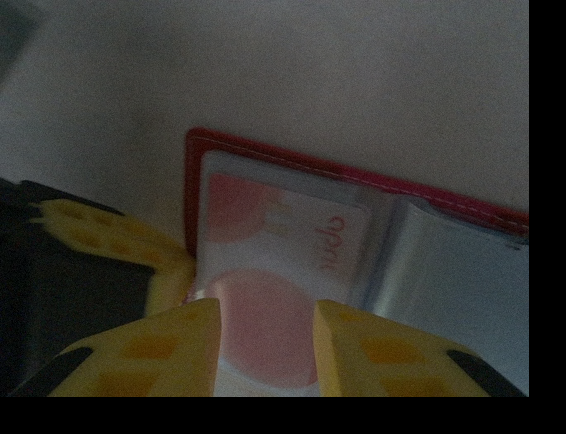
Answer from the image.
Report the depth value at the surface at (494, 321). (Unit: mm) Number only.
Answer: 85
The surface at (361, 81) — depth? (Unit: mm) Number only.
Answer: 92
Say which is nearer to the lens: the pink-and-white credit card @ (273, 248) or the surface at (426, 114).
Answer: surface at (426, 114)
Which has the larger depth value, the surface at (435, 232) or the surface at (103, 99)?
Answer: surface at (103, 99)
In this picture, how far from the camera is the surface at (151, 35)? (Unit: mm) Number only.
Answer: 117
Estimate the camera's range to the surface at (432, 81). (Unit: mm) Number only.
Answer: 85
